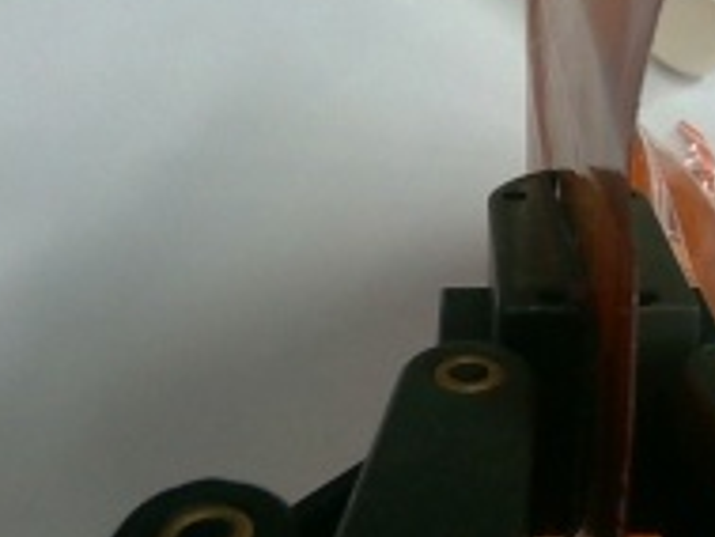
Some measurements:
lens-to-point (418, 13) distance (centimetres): 32.6
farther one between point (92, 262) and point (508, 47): point (508, 47)
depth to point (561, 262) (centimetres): 8.9
